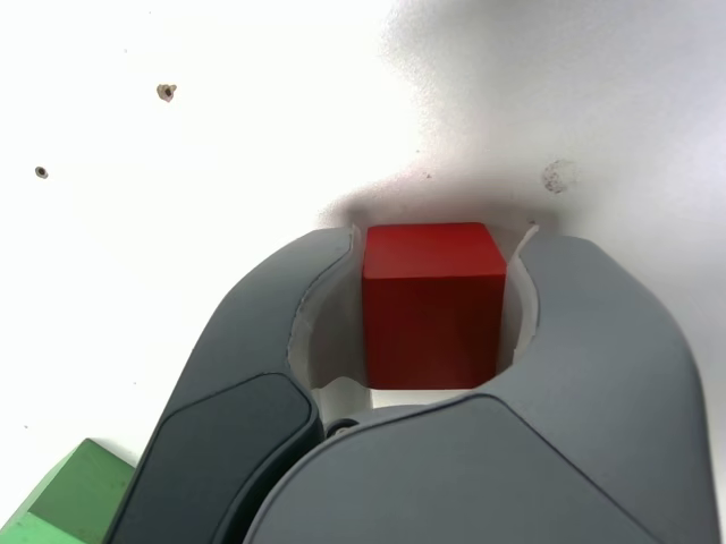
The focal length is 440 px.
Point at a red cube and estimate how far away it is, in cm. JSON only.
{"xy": [432, 277], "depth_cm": 11.3}
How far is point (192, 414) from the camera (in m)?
0.070
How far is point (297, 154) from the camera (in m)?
0.145
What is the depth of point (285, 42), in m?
0.130
